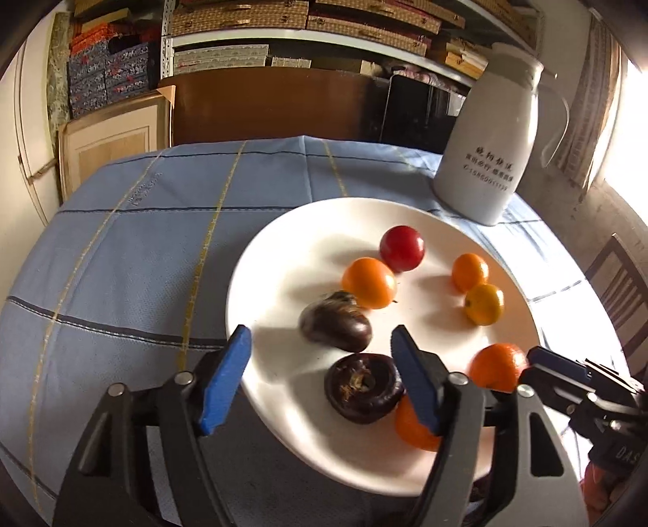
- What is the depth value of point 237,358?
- Its depth is about 0.092 m.
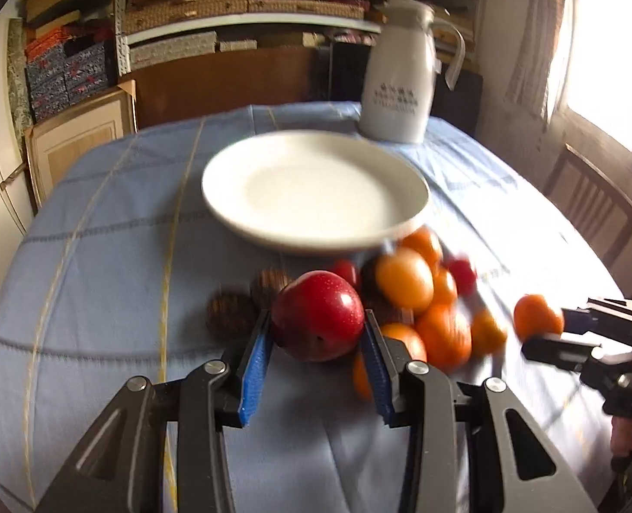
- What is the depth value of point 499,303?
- Its depth is about 0.217 m.
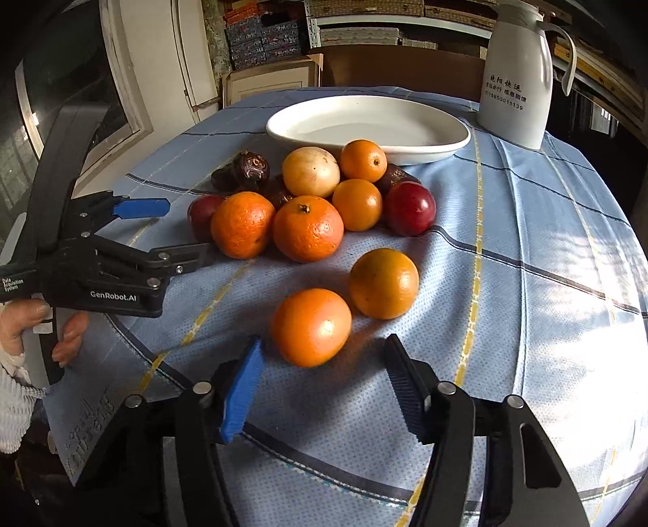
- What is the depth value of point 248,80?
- Its depth is about 1.052 m.
